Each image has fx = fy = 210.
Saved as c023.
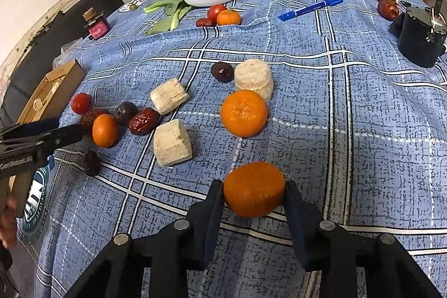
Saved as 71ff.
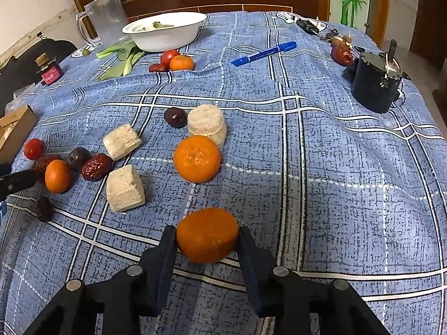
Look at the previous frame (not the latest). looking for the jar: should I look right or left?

left

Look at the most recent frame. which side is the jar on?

left

